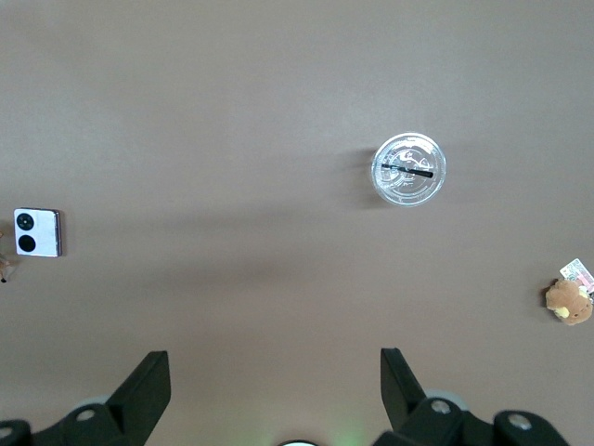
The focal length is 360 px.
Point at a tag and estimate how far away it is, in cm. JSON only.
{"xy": [574, 271], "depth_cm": 62.2}
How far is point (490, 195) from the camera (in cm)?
60.8
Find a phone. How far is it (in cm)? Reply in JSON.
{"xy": [38, 231], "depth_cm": 63.5}
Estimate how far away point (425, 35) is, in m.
0.569
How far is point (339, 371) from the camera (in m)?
0.677
